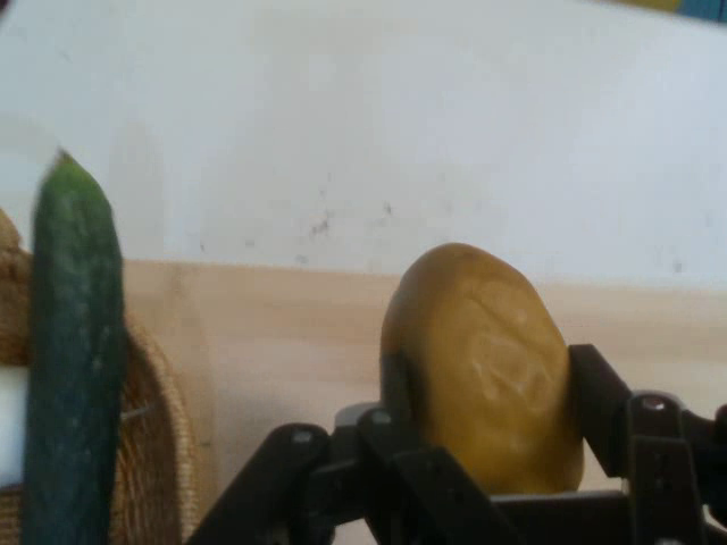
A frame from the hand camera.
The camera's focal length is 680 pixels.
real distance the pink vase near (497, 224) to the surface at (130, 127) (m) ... not visible
camera proximity the surface at (485, 48) vs the surface at (624, 340) ... surface at (624, 340)
Euclidean the potato near (482, 369)–the surface at (325, 220) (m) ... 0.28
